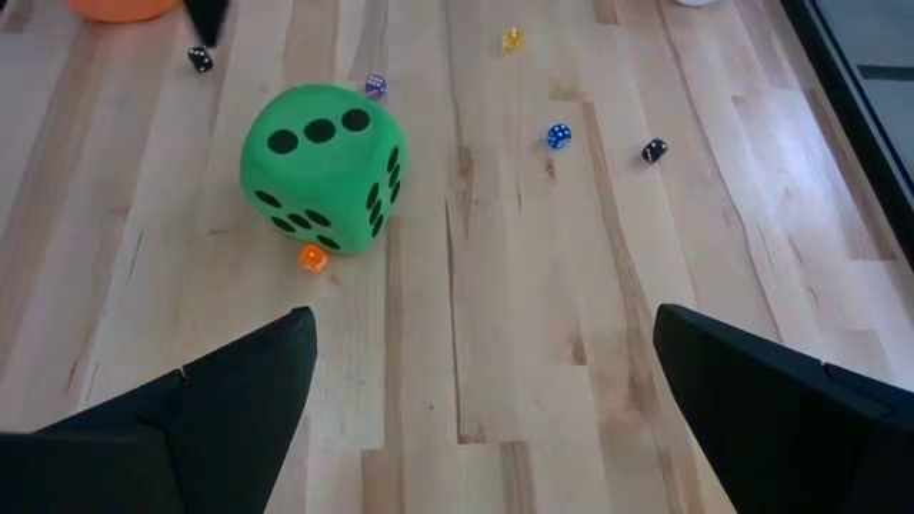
tool tip to the orange die at pixel (x=312, y=257), distance please
Answer:
Distance is 8.7in.
Compute the displacement from the fingertips to the bright green die at pixel (x=324, y=154) in the end-effector frame.
Answer:
Head 3.2in left, 0.7in up and 6.4in forward.
